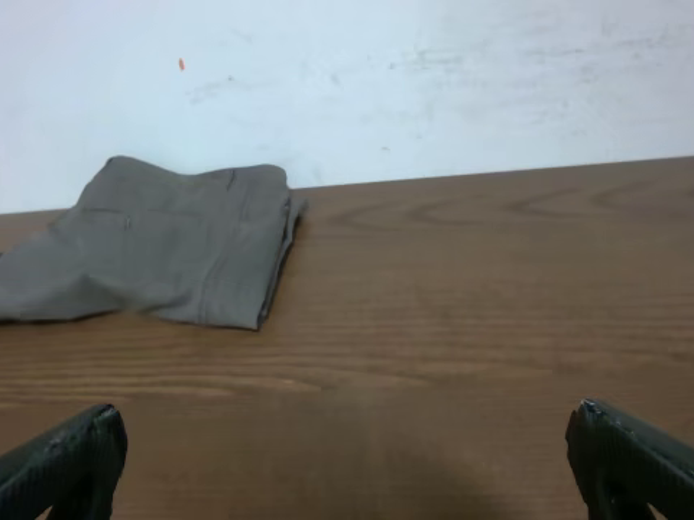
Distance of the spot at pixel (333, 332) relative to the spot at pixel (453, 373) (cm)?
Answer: 9.7 centimetres
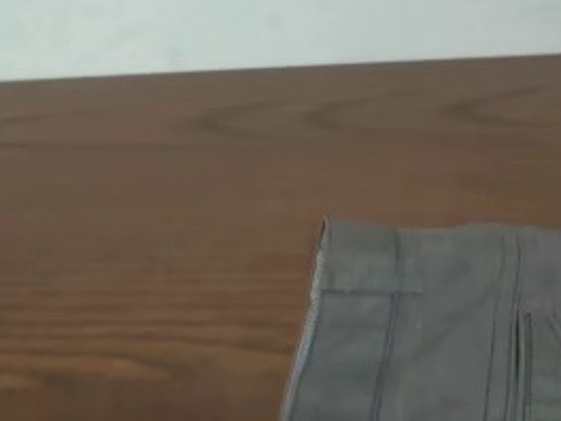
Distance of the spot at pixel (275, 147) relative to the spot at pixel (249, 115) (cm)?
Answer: 5.1 centimetres
